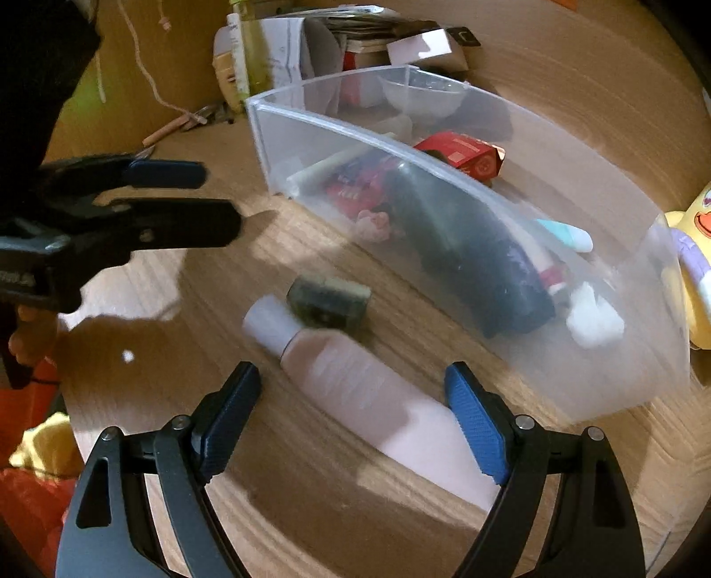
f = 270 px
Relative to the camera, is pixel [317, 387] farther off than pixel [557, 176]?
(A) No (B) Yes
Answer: (A) No
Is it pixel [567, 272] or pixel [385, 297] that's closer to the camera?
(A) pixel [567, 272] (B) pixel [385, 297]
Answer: (A) pixel [567, 272]
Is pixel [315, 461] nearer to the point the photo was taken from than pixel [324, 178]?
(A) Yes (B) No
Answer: (A) Yes
